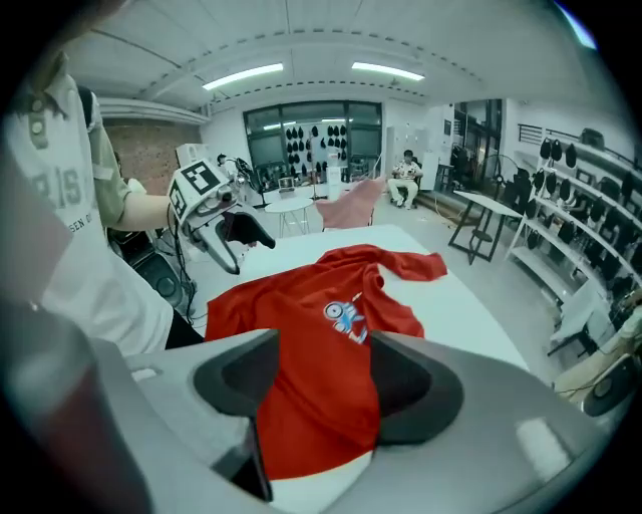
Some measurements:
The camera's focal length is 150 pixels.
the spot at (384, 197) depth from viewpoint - 3.675 meters
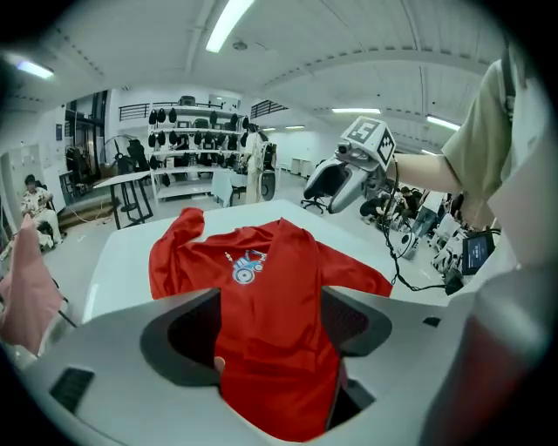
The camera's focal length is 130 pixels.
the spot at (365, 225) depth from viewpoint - 2.700 meters
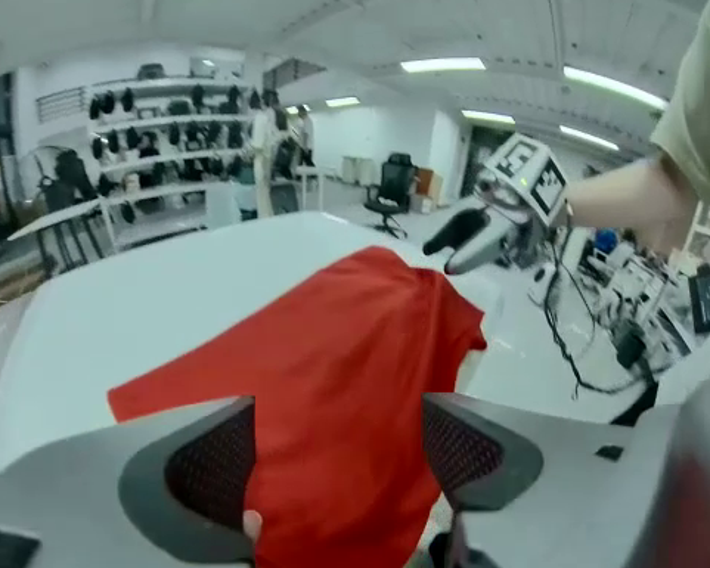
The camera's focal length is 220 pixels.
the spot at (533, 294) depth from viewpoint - 2.043 meters
